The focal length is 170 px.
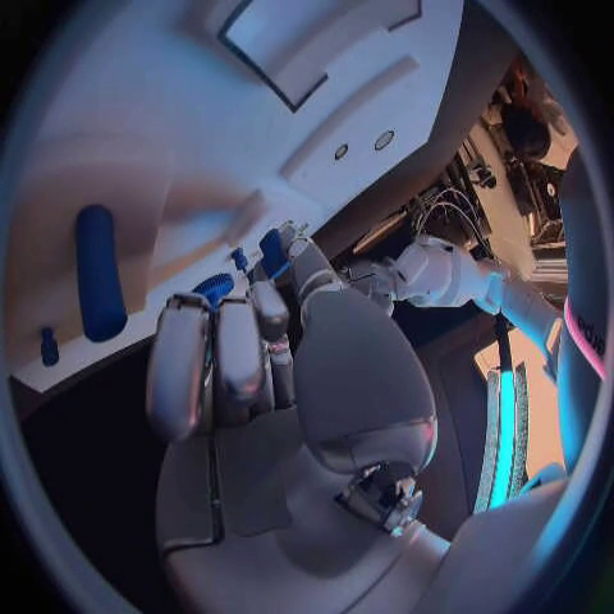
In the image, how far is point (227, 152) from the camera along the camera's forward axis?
0.070m

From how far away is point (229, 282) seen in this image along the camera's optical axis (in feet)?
0.656

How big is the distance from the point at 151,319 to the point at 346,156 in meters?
0.242

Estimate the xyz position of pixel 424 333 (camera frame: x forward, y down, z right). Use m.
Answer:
(2.380, 0.352, 1.966)

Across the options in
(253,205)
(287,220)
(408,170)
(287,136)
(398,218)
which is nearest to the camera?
(287,136)

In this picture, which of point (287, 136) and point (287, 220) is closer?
point (287, 136)

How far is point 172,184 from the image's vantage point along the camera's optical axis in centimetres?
6.2

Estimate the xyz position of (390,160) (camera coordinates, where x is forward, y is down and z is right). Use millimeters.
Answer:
(163, -140, 106)

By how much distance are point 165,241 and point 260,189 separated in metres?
0.070

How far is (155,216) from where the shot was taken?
68 mm

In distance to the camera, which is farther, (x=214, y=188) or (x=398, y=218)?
(x=398, y=218)

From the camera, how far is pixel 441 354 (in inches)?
77.90

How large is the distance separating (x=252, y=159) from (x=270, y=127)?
0.019 metres

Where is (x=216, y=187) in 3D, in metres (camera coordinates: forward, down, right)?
(0.084, -0.055, -0.050)

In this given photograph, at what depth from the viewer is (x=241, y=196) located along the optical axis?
0.104 meters

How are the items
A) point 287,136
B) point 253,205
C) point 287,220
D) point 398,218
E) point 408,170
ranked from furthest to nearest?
1. point 398,218
2. point 408,170
3. point 287,220
4. point 253,205
5. point 287,136

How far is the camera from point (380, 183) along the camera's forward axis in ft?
0.742

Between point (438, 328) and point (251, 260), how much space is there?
3029 millimetres

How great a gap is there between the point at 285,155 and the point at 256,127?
32mm

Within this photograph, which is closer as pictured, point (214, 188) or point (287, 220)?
point (214, 188)

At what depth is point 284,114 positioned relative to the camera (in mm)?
68

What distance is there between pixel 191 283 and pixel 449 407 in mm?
2522

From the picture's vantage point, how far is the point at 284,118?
70 millimetres
